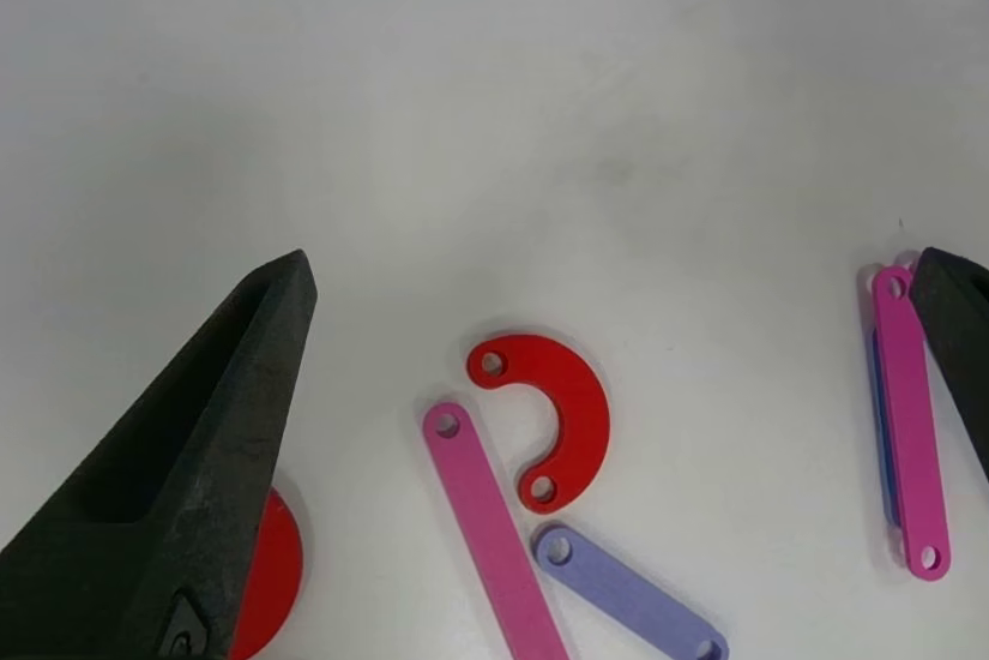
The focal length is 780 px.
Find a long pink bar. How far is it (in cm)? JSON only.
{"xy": [926, 517], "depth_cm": 31.8}
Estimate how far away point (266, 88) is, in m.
0.29
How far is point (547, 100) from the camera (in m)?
0.32
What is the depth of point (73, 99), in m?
0.28
